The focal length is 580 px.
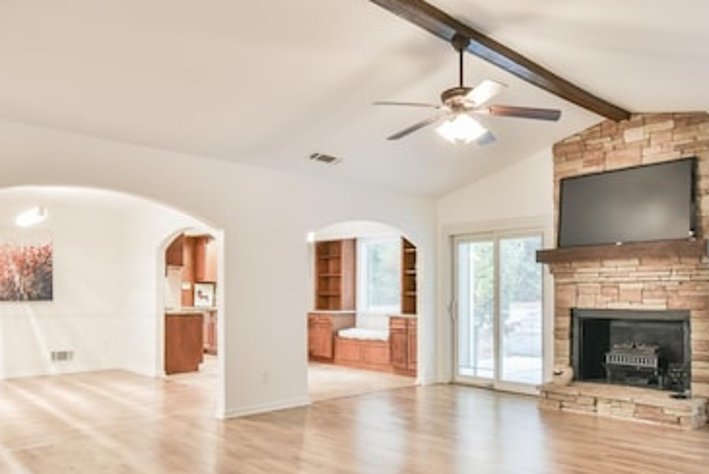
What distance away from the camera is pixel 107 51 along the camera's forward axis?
4188 millimetres

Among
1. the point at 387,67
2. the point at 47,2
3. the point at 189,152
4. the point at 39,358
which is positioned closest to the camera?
the point at 47,2

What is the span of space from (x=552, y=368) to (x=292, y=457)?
146 inches

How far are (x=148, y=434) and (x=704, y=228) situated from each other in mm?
5918

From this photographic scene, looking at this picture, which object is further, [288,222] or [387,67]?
[288,222]

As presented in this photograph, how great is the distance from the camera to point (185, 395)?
7.53 m

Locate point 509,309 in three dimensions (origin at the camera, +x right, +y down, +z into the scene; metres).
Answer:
(2.10, 0.99, 7.57)

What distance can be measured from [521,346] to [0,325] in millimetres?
7759

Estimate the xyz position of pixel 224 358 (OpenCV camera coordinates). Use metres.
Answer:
(-1.37, 1.31, 6.16)

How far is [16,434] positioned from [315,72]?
4345mm

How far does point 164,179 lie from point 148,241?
13.2 feet

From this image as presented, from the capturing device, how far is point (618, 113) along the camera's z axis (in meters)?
6.18

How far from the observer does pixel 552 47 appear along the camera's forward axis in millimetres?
4450

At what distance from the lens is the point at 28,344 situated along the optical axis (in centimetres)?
932

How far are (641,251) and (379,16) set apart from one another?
375cm

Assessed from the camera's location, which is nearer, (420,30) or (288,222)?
(420,30)

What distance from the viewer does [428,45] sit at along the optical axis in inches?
176

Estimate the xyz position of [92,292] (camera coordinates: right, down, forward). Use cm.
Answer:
(-438, 97, 1004)

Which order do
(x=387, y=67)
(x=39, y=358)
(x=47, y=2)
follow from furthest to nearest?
(x=39, y=358), (x=387, y=67), (x=47, y=2)

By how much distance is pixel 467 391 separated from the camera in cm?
755

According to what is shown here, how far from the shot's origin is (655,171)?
6100 mm

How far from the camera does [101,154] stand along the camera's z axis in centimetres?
555
